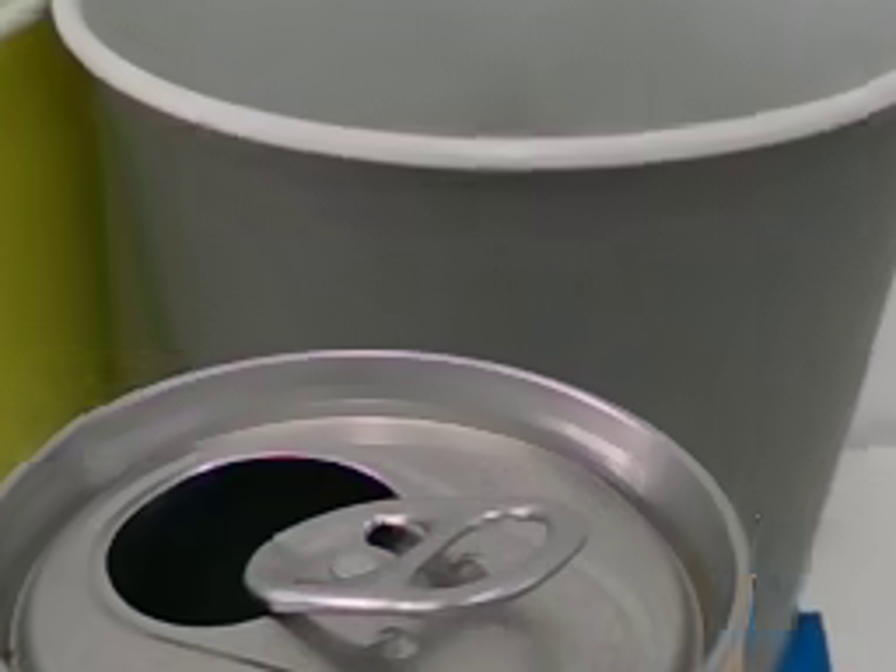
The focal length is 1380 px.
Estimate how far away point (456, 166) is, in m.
0.23
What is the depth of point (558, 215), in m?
0.23
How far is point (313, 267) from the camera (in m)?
0.25
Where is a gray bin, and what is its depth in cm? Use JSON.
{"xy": [698, 141], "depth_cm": 22.8}
